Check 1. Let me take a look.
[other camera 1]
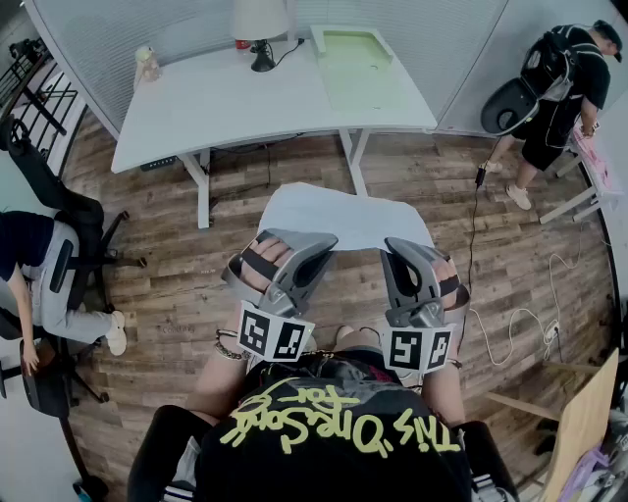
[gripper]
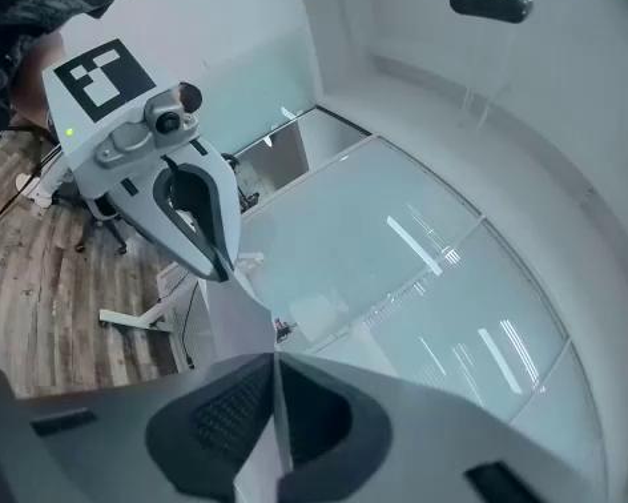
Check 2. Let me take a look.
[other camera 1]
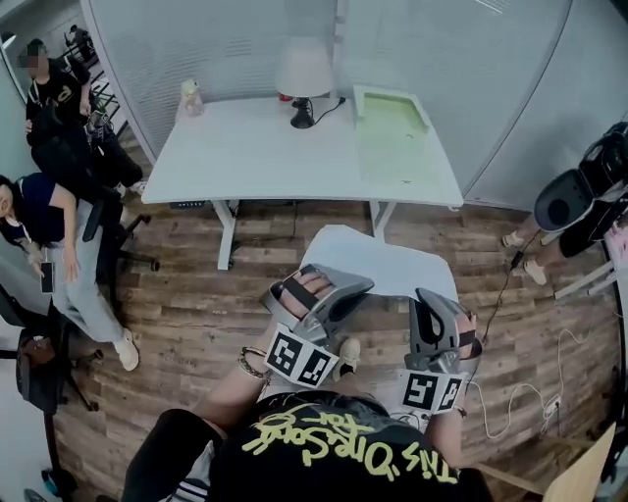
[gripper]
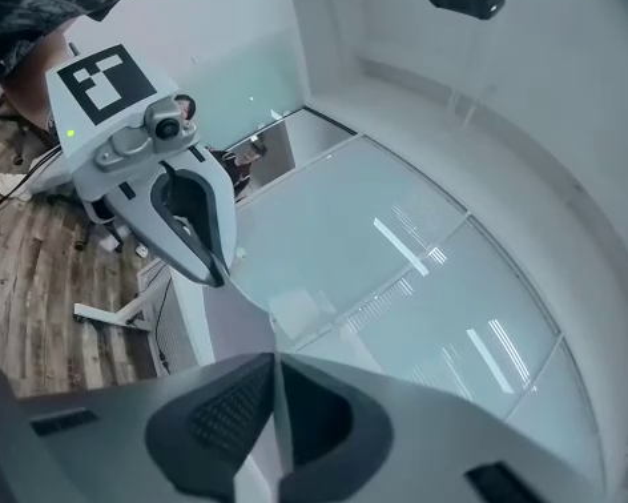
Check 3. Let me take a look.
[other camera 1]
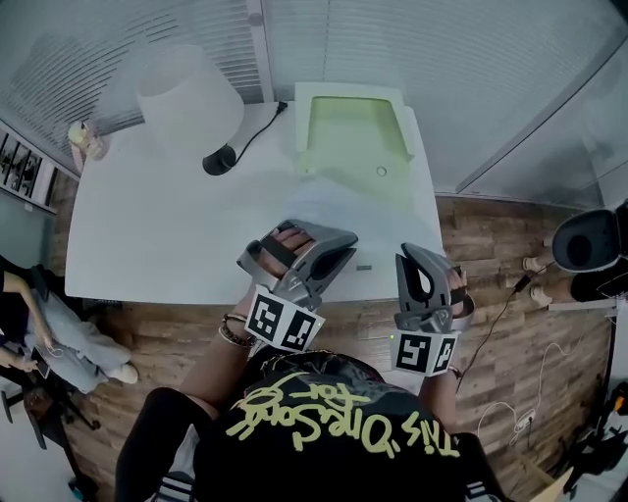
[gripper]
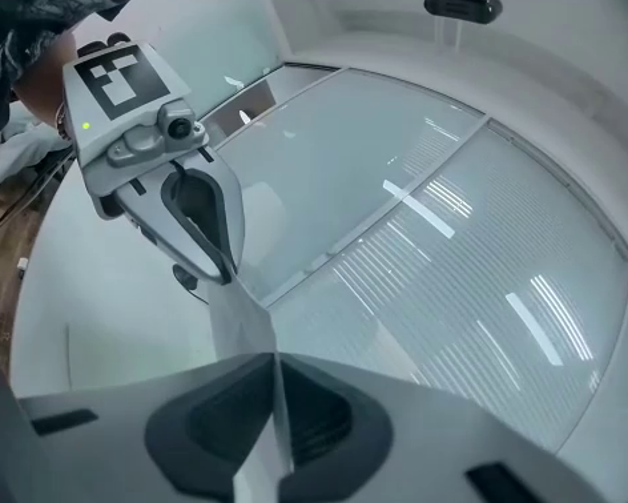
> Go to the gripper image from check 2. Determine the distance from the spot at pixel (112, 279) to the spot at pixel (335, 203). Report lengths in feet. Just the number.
4.7
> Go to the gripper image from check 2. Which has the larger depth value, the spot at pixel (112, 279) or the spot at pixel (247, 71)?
spot at pixel (247, 71)
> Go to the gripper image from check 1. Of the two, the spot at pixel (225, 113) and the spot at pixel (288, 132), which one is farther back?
spot at pixel (288, 132)
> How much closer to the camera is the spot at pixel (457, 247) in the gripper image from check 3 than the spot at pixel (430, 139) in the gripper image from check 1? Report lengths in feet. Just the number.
2.5
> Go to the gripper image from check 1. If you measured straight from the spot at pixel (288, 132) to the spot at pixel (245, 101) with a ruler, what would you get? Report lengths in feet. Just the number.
1.6
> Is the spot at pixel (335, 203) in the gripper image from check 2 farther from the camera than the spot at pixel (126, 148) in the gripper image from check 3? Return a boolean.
True
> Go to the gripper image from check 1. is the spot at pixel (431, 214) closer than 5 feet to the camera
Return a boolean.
True
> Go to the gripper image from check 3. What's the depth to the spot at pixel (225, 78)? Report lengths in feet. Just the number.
4.2
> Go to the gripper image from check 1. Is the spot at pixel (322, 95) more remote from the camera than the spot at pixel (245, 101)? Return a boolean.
True
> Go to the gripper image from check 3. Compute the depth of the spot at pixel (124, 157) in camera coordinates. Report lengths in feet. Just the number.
0.3
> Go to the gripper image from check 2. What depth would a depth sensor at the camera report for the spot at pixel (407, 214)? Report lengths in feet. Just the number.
3.6
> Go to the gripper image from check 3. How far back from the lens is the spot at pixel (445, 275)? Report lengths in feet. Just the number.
1.7
